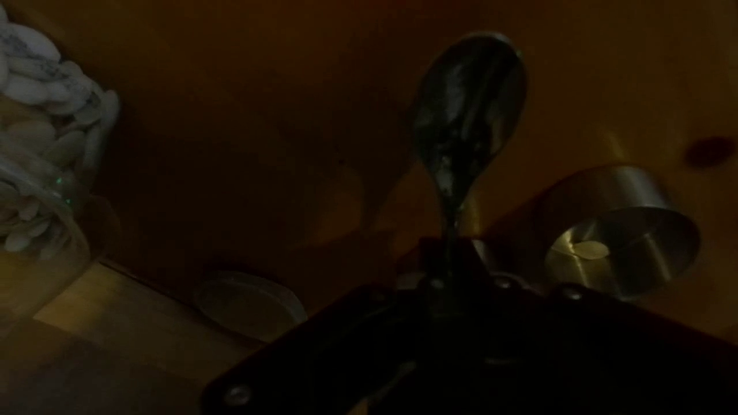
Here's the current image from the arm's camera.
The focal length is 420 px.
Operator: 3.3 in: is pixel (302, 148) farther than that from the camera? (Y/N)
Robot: Y
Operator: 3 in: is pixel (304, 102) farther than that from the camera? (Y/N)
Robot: Y
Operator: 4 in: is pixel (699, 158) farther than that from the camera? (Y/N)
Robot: Y
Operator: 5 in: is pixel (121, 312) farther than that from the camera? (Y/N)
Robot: Y
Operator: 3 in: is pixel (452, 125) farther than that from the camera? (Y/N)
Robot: Y
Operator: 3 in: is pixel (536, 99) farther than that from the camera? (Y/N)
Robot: Y
